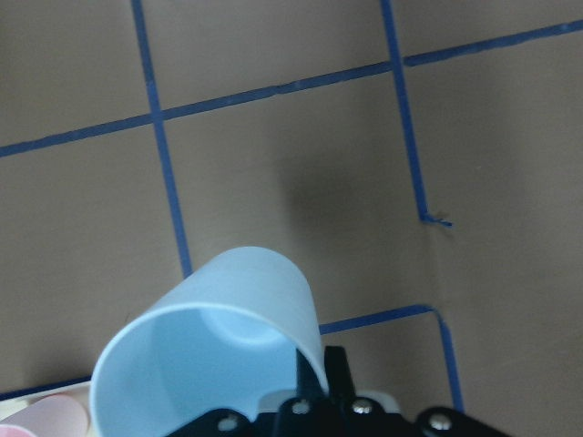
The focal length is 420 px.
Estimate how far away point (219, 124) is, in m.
0.42
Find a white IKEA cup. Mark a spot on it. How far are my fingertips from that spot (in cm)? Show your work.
Where the fingertips would meet: pixel (326, 371), depth ≈ 16.0 cm
White IKEA cup: pixel (217, 341), depth ≈ 19.9 cm
Forward = object depth − fingertip depth = 19.9 − 16.0 = 3.9 cm
Right of the fingertips ≈ -4.9 cm
Down from the fingertips ≈ 0.0 cm
Distance = √(forward² + right² + down²) = √(3.9² + (-4.9)² + 0.0²) = 6.3 cm
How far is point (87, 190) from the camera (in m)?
0.42
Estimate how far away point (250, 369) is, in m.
0.19
